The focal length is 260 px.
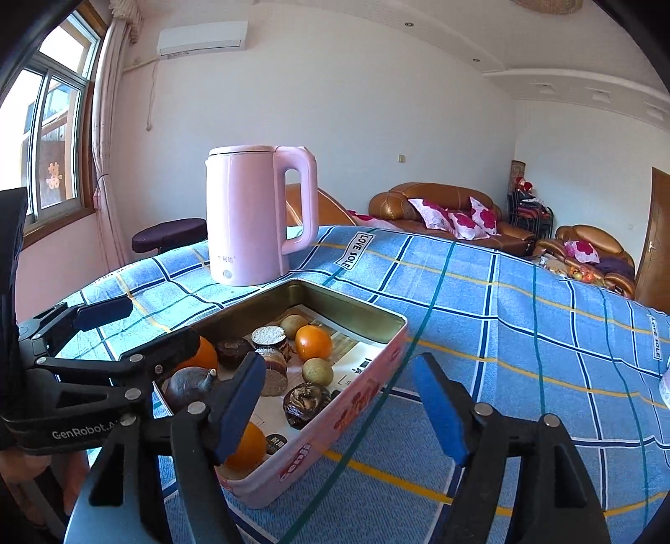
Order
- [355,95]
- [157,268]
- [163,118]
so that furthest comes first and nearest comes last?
[355,95]
[163,118]
[157,268]

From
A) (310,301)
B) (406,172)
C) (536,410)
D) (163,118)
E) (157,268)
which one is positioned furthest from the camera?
(406,172)

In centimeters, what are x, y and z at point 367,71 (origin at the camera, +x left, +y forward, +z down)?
(-30.2, 192.2, -221.7)

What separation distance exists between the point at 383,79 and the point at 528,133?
111.95 inches

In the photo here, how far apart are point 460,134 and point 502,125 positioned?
1.202 metres

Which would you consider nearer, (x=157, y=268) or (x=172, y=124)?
(x=157, y=268)

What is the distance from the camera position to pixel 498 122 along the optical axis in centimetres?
281.1

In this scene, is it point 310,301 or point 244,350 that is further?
point 310,301

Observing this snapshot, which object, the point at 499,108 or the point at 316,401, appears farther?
the point at 499,108

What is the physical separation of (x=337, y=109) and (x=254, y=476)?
8.613 feet

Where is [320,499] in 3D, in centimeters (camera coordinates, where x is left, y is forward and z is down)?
(1.1, 12.1, 13.2)

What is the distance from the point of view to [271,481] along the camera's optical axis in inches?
4.17

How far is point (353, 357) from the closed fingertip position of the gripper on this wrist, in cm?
12.3

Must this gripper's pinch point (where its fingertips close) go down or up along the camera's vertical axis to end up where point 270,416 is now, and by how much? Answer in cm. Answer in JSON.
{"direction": "down", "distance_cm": 6.4}

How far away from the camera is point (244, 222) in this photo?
35.4 centimetres

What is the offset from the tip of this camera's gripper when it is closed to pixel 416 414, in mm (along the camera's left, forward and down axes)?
(-62, 53, 65)

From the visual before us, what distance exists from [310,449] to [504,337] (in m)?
0.254

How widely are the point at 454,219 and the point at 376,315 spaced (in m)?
2.436

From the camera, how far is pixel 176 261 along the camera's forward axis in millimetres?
400

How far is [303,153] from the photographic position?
33.3 cm

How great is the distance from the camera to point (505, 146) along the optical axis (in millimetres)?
3038

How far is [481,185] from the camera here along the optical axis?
3.093 m

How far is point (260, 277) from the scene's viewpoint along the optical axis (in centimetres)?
38.9

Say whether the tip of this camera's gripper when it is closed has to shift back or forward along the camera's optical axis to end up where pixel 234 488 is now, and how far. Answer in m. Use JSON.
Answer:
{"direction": "back", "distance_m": 0.041}

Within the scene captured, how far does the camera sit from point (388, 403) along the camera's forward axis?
197mm

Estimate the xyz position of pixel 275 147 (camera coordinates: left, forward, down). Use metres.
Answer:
(0.092, 0.330, -0.207)

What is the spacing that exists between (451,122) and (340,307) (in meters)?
3.419
